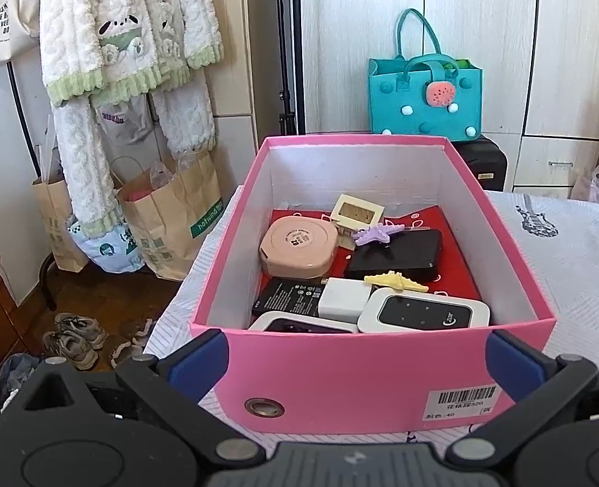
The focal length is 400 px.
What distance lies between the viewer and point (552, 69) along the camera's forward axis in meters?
0.98

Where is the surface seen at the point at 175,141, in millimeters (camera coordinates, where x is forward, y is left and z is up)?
(1212, 399, 320)

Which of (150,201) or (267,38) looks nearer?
(150,201)

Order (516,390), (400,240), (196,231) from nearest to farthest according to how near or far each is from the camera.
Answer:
1. (516,390)
2. (400,240)
3. (196,231)

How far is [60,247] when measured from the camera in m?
1.25

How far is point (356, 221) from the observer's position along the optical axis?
1.379 feet

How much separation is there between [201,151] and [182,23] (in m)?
0.40

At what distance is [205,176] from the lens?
1.20 metres

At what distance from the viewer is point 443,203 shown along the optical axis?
1.417ft

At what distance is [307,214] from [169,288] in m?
1.10

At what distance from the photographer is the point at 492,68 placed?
1010 mm

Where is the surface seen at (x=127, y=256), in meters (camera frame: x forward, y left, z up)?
(1.214, 0.557, -0.042)

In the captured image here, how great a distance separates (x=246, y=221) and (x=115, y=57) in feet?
2.22

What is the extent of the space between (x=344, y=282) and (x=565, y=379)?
0.918ft

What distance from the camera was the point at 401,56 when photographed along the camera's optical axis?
1006 mm

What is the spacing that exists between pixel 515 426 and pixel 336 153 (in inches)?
15.87

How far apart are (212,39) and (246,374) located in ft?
3.37

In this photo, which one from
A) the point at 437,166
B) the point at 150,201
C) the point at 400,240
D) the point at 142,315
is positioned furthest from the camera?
the point at 142,315

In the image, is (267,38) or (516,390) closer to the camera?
(516,390)

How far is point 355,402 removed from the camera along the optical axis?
0.763 feet

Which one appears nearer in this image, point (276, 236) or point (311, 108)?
point (276, 236)

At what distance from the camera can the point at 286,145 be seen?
44.1 centimetres

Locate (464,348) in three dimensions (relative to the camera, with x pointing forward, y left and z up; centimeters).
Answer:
(19.8, -8.7, -5.7)
